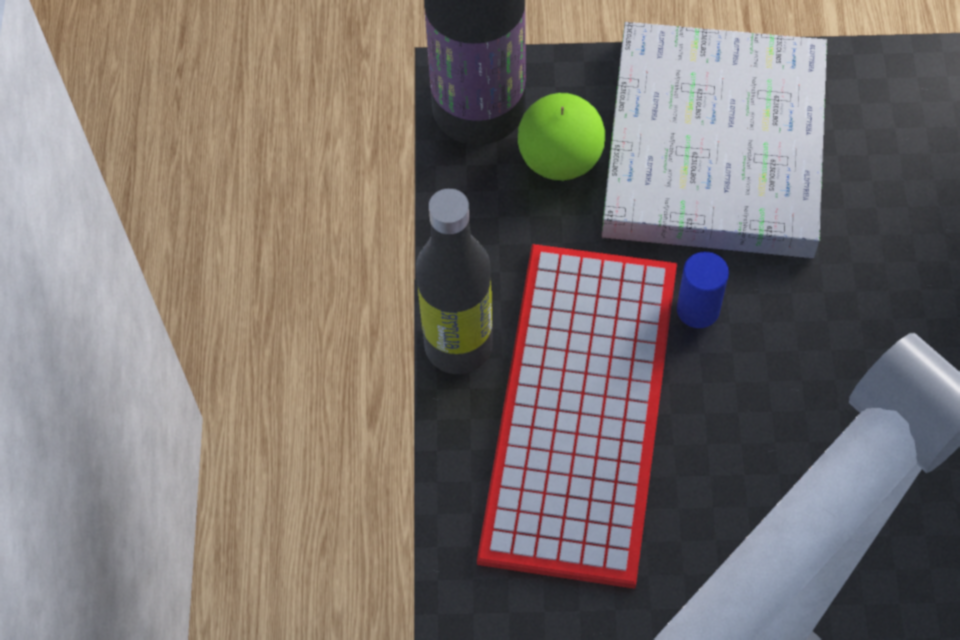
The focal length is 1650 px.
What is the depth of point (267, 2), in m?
2.739
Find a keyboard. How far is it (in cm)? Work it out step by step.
Location: (579, 417)
Opposite edges: (504, 405), (655, 425)
Apparent span = sqrt((655 - 504)**2 + (425 - 405)**2) = 152 px
Actual span ~ 12.9 cm
Depth = focal length * actual span / apparent span = 1650 * 12.9 / 152 = 140.0 cm
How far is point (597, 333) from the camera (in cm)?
143.2
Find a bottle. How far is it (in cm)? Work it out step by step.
Location: (454, 288)
Opposite edges: (417, 282), (490, 280)
Apparent span = sqrt((490 - 417)**2 + (282 - 280)**2) = 73 px
Actual span ~ 5.8 cm
Depth = focal length * actual span / apparent span = 1650 * 5.8 / 73 = 131.1 cm
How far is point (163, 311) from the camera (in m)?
2.473
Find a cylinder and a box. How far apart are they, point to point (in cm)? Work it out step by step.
Cylinder: at (702, 289), depth ~ 138.9 cm
Box: at (717, 140), depth ~ 150.3 cm
Difference across the image ~ 14.1 cm
Depth difference = 150.3 - 138.9 = 11.4 cm
Total distance = sqrt(difference across the image**2 + depth difference**2) = sqrt(14.1**2 + 11.4**2) = 18.1 cm
